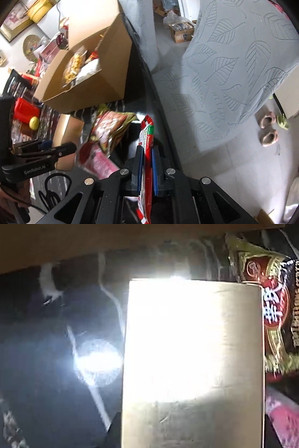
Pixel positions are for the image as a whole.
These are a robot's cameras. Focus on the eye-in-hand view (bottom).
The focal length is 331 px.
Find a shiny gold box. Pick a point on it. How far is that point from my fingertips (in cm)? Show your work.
Where the fingertips would meet: at (187, 422), depth ≈ 13.1 cm
Shiny gold box: at (192, 403), depth ≈ 9.6 cm
Ahead = object depth - fingertip depth = 9.6 - 13.1 = -3.5 cm
Right of the fingertips ≈ 0.2 cm
Down from the fingertips ≈ -1.5 cm
Distance = √(ahead² + right² + down²) = √((-3.5)² + 0.2² + (-1.5)²) = 3.8 cm
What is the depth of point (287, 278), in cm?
16.5
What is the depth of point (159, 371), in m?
0.098
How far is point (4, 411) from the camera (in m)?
0.162
